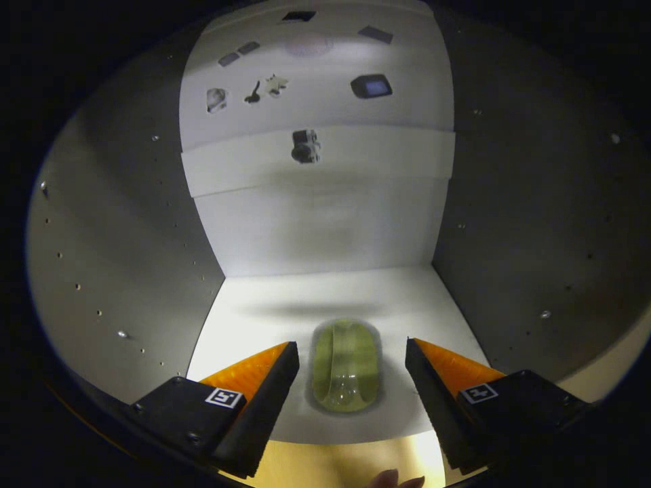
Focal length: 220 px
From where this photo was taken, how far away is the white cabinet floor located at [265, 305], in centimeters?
About 28 cm

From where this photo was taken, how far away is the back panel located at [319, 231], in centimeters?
About 29 cm

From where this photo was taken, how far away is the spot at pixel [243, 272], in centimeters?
About 33 cm

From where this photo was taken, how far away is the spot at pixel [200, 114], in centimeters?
About 19 cm

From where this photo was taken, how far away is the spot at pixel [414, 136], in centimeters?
About 22 cm

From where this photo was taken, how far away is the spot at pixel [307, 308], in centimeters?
About 27 cm

